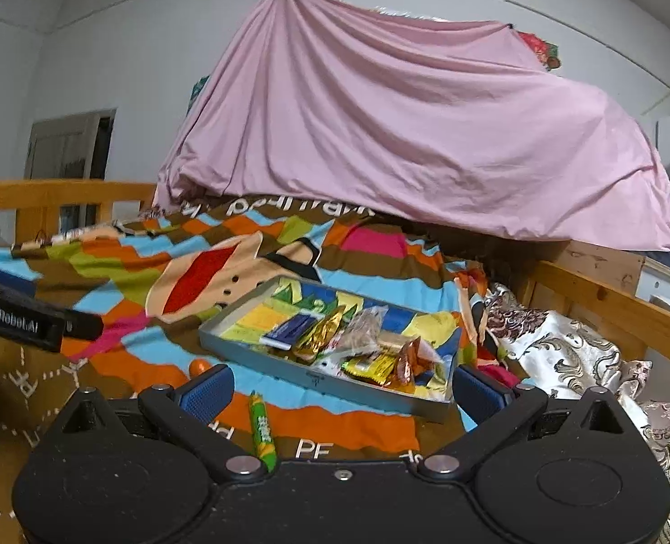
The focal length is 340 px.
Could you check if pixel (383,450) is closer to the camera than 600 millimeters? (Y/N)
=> Y.
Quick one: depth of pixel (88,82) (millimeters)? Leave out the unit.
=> 1254
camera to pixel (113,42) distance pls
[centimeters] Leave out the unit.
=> 119.6
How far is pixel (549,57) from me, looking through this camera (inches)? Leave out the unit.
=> 37.1
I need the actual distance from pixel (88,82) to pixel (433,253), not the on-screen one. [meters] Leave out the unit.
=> 1.936
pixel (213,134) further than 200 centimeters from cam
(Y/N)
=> N.
